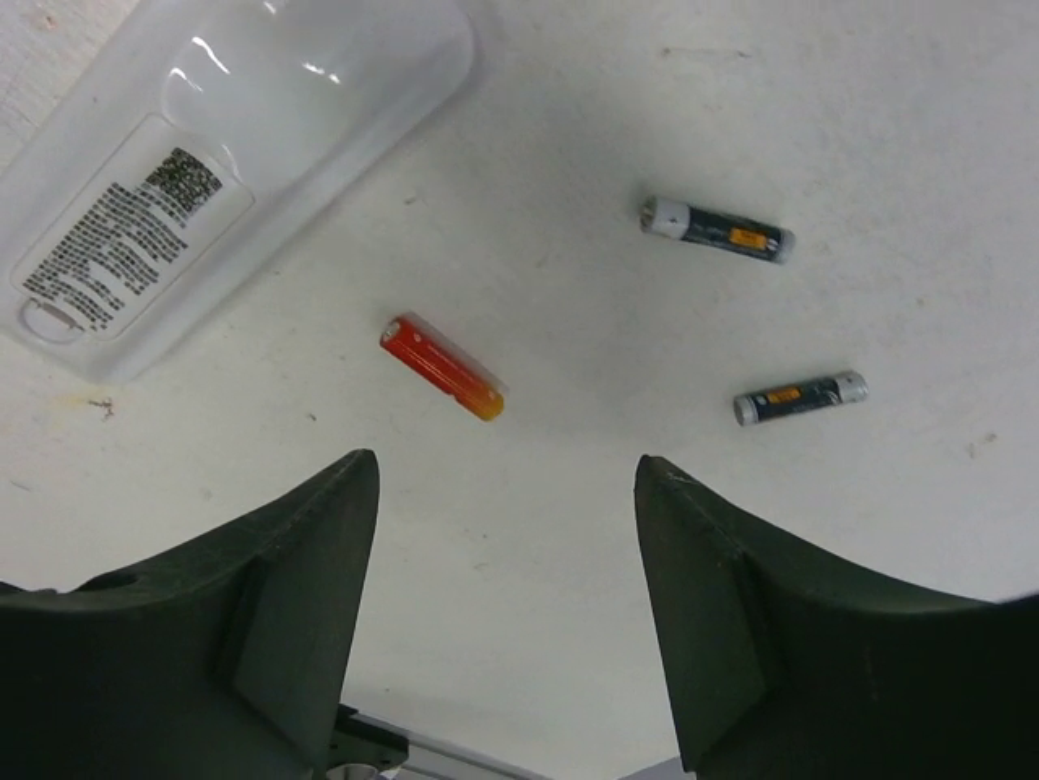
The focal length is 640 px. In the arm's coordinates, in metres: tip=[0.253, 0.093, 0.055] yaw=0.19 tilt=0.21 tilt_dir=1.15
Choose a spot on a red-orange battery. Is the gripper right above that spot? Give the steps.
Red-orange battery: pixel (413, 342)
Going straight down, the gripper lands at: (484, 339)
Error right in the image ≈ -0.020 m
Error up in the image ≈ 0.005 m
Image right, in the arm's axes = (cos(yaw), sin(yaw)) = (cos(0.19), sin(0.19)) = (0.982, 0.189)
Image up, in the arm's axes = (-sin(yaw), cos(yaw)) = (-0.189, 0.982)
Move = error right × image right + error up × image up = -0.020 × (0.982, 0.189) + 0.005 × (-0.189, 0.982) = (-0.021, 0.001) m
New position = tip + move = (0.253, 0.093) + (-0.021, 0.001) = (0.232, 0.094) m
Length of the move = √((-0.021)² + 0.001²) = 0.021 m
Lined up (within 0.02 m)? 0.021 ≥ 0.02, so no
